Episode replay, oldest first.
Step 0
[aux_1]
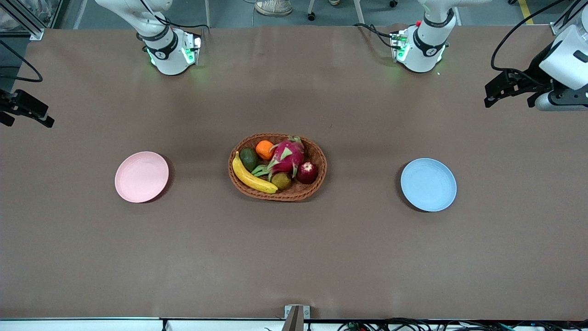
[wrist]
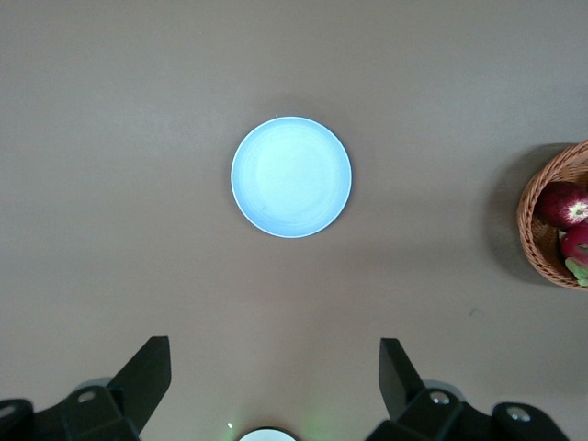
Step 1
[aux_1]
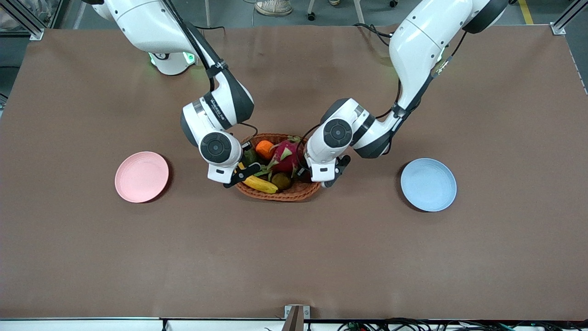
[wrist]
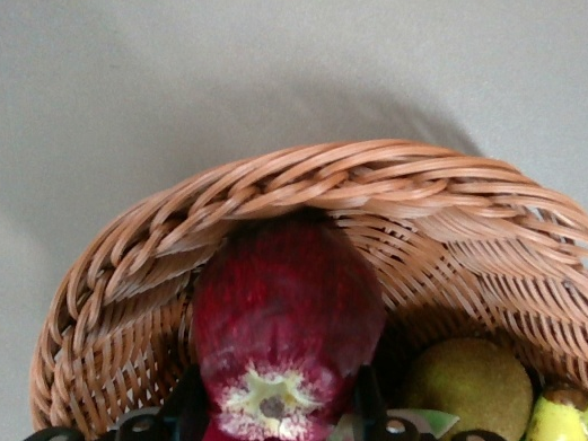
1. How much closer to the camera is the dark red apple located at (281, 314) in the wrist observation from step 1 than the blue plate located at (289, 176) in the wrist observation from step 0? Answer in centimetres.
48.0 centimetres
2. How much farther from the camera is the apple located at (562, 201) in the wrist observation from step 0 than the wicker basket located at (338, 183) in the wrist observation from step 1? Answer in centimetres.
40.4 centimetres
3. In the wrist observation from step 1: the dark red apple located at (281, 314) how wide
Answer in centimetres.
Around 5.8 centimetres
